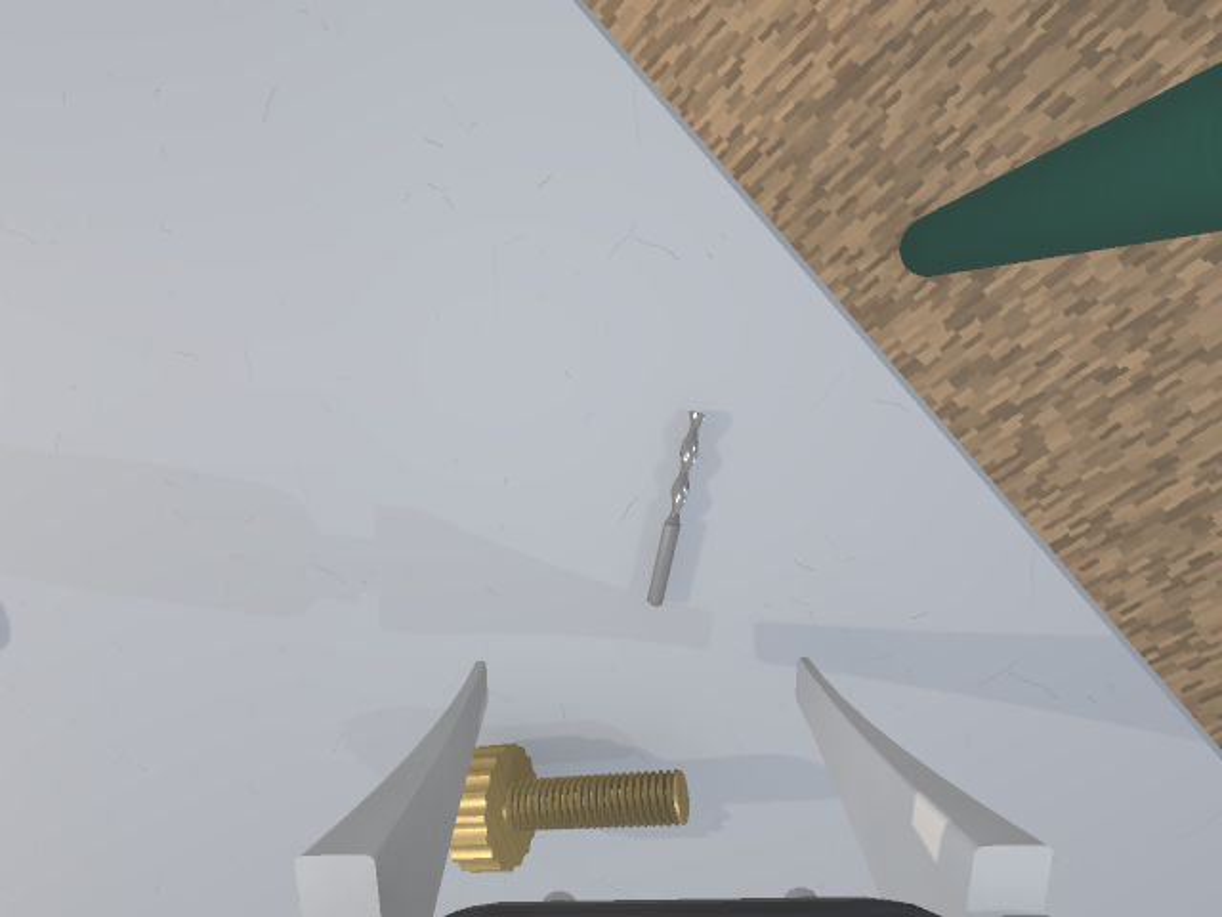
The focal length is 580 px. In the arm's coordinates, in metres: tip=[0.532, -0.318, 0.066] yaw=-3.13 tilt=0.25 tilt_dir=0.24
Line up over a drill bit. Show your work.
Drill bit: at (673, 520)
Going straight down, the gripper lands at: (657, 627)
Gap right in the image ~ 0.004 m
Gap up in the image ~ 0.040 m
Image right, in the arm's axes = (cos(yaw), sin(yaw)) = (cos(-3.13), sin(-3.13)) = (-1.000, -0.012)
Image up, in the arm's axes = (-sin(yaw), cos(yaw)) = (0.012, -1.000)
Move = gap right * image right + gap up * image up = 0.004 * (-1.000, -0.012) + 0.040 * (0.012, -1.000) = (-0.004, -0.040) m
Target = tip + move = (0.532, -0.318) + (-0.004, -0.040) = (0.528, -0.358) m
Distance to move = sqrt((-0.004)**2 + (-0.040)**2) = 0.040 m
Lined up before the move (within 0.02 m)? 0.040 >= 0.02, so no
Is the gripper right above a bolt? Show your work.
Bolt: at (550, 805)
Going straight down, the gripper lands at: (657, 627)
Gap right in the image ~ -0.031 m
Gap up in the image ~ -0.056 m
Image right, in the arm's axes = (cos(yaw), sin(yaw)) = (cos(-3.13), sin(-3.13)) = (-1.000, -0.012)
Image up, in the arm's axes = (-sin(yaw), cos(yaw)) = (0.012, -1.000)
Move = gap right * image right + gap up * image up = -0.031 * (-1.000, -0.012) + (-0.056) * (0.012, -1.000) = (0.030, 0.056) m
Target = tip + move = (0.532, -0.318) + (0.030, 0.056) = (0.562, -0.262) m
Distance to move = sqrt(0.030**2 + 0.056**2) = 0.064 m
Lined up (within 0.02 m)? 0.064 >= 0.02, so no
